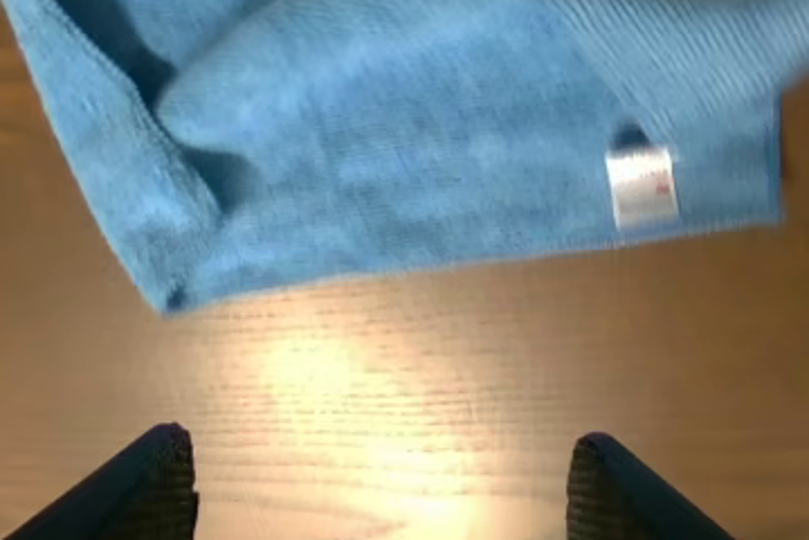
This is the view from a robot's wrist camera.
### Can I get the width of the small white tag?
~20 millimetres

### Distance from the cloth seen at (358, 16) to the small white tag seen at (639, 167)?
~106 millimetres

